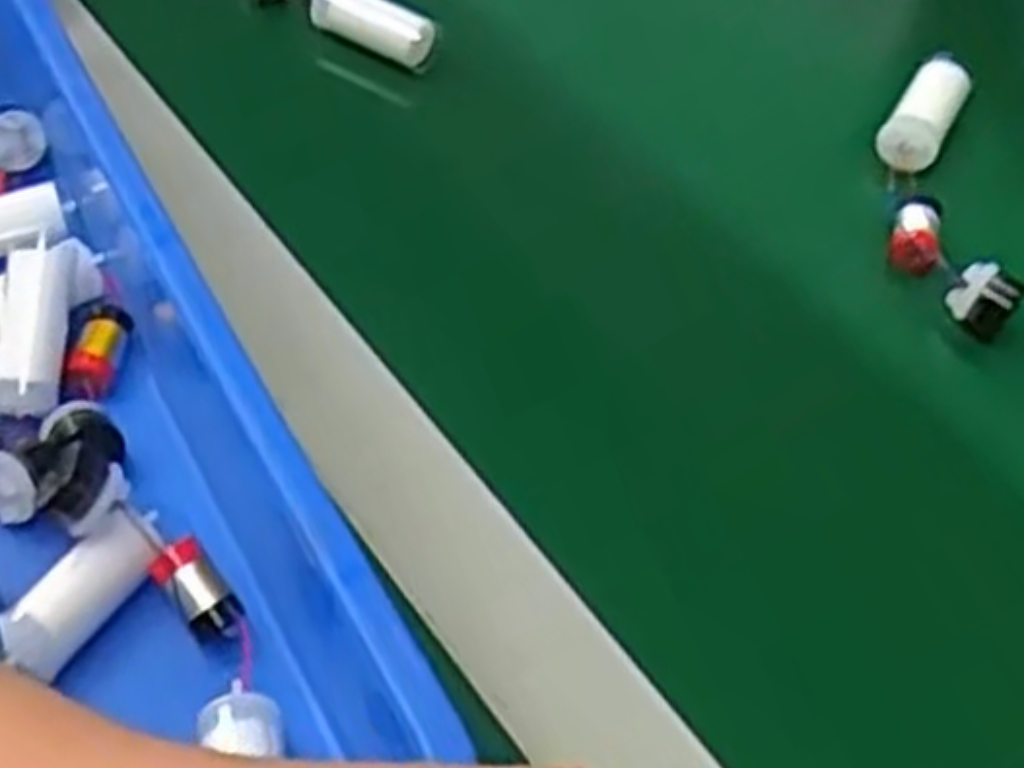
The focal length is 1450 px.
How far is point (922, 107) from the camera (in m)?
0.539
